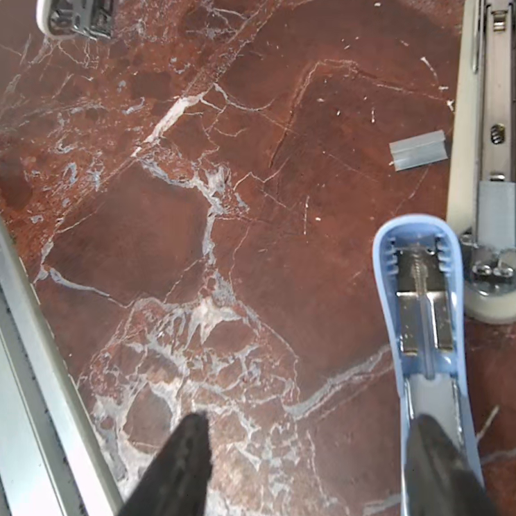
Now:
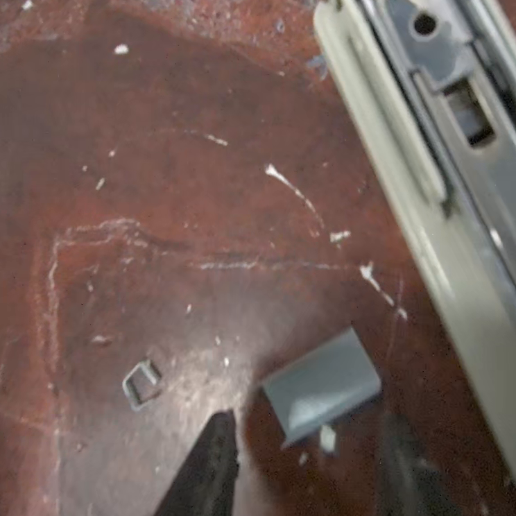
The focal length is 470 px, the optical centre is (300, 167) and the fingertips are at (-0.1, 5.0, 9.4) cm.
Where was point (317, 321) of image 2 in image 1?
[421, 115]
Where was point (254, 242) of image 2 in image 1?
[404, 81]
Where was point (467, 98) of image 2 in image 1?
[502, 18]
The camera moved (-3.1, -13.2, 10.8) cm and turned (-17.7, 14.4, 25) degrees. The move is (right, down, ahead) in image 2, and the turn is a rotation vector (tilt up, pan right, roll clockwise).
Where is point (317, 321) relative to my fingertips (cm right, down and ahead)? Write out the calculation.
Match in image 1: (421, 115)
Lens distortion: small
With the camera's turn undone = (421, 115) rotated by (17.7, -14.4, -25) degrees = (240, -60)
Shift in y = -60 - 321 = -381 px
Pixels from centre = -60 - 167 = -227 px
Depth = (focal length * move down - pixels from centre * move ahead) / shift = (470 * (-13.2) - (-227) * 10.8) / (-381) = (-6204 - (-2451.6)) / (-381) = -3752.4 / (-381) = 9.8 cm
Right of the camera ≈ 0.4 cm
Down from the camera ≈ 3.0 cm
Offset = (right, down, depth) - fingertips = (0.4, 3.0, 9.8) - (-0.1, 5.0, 9.4) = (0.5, -2.0, 0.4) cm
Between the fingers? maybe
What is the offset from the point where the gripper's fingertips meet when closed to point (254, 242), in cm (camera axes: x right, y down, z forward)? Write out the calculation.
Match in image 1: (404, 81)
Lens distortion: small
With the camera's turn undone = (404, 81) rotated by (17.7, -14.4, -25) degrees = (207, -92)
Shift in y = -92 - 242 = -334 px
Pixels from centre = -92 - 167 = -259 px
Depth = (focal length * move down - pixels from centre * move ahead) / shift = (470 * (-13.2) - (-259) * 10.8) / (-334) = (-6204 - (-2797.2)) / (-334) = -3406.8 / (-334) = 10.2 cm
Right of the camera = (x - centre x) * depth / focal length = (254 - 300) * 10.2 / 470 = -1.0 cm
Down from the camera = (y - centre y) * depth / focal length = (242 - 167) * 10.2 / 470 = 1.6 cm
Offset = (right, down, depth) - fingertips = (-1.0, 1.6, 10.2) - (-0.1, 5.0, 9.4) = (-0.9, -3.4, 0.8) cm
Between the fingers? no
